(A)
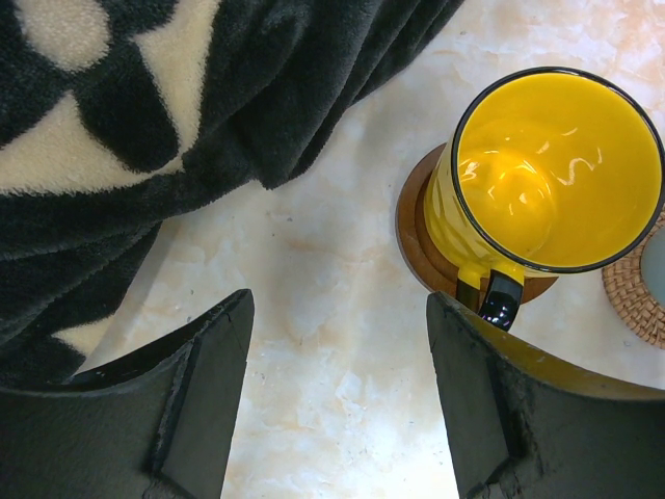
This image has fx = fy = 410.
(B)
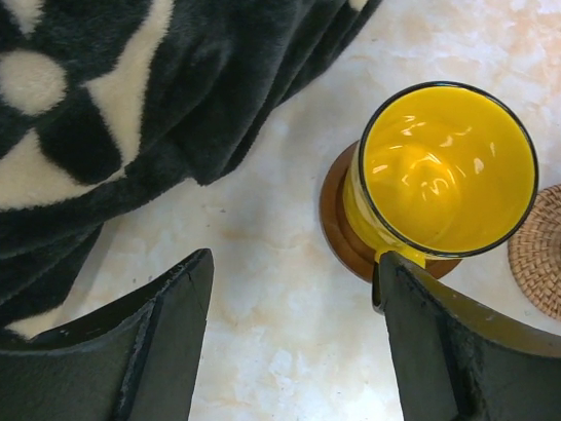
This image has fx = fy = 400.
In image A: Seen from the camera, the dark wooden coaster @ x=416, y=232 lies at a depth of 9.7 inches.
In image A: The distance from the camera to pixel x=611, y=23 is 10.8 inches.
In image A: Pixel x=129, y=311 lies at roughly 10.0 inches from the camera.
